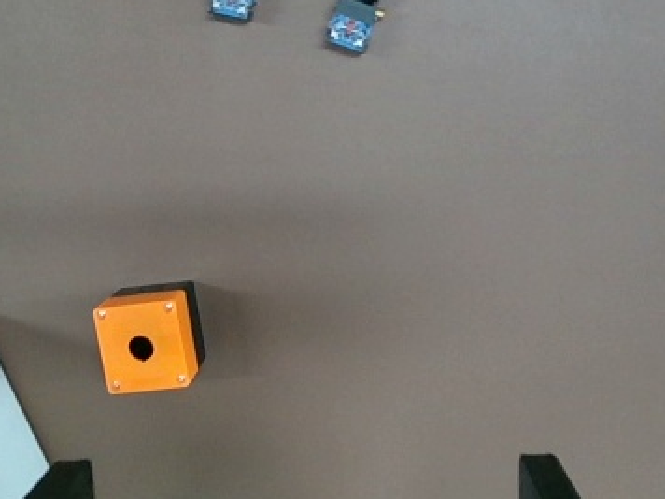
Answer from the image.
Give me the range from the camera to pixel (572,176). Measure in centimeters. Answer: 63.0
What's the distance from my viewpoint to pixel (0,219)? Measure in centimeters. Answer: 67.9
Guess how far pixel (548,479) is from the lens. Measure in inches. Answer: 5.4
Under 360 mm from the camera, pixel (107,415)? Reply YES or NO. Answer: NO.
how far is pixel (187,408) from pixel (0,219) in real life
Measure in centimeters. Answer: 24.9
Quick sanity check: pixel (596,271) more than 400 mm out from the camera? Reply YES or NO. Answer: YES.
